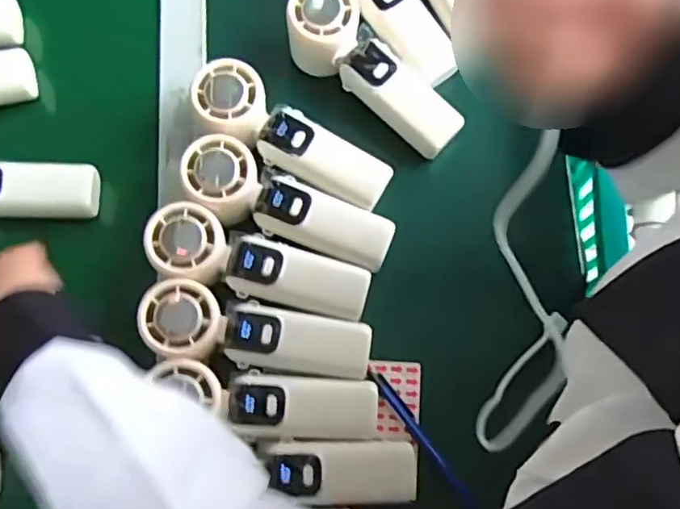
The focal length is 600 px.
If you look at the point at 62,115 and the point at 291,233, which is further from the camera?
the point at 62,115

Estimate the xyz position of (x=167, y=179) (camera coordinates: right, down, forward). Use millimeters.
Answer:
(-144, -61, 506)

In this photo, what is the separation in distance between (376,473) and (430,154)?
254mm

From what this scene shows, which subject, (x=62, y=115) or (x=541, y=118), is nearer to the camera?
(x=541, y=118)

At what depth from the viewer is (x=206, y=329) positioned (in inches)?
16.44

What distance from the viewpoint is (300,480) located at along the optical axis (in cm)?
40.0

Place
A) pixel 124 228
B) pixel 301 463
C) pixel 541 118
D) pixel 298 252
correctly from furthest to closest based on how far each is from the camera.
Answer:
pixel 124 228, pixel 298 252, pixel 301 463, pixel 541 118

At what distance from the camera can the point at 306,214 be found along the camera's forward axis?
45.9cm

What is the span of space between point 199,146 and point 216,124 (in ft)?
0.076

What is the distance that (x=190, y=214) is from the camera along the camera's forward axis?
43.7 centimetres

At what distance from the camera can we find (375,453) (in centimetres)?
41.7

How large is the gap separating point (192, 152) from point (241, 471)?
25.5 cm

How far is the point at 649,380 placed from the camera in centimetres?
20.0

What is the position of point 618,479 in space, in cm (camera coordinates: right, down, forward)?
(8.4, 6.8, 17.5)

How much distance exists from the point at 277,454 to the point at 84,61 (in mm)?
387

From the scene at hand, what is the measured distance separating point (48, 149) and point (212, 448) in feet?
1.254

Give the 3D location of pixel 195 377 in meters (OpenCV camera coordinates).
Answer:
(-0.100, 0.086, 0.405)

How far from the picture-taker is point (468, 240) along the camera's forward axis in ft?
1.624

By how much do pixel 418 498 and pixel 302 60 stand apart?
366 millimetres

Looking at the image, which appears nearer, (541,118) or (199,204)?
(541,118)

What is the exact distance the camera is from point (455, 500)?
16.33 inches

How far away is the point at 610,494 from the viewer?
0.570 ft

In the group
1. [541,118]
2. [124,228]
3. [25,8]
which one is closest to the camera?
[541,118]
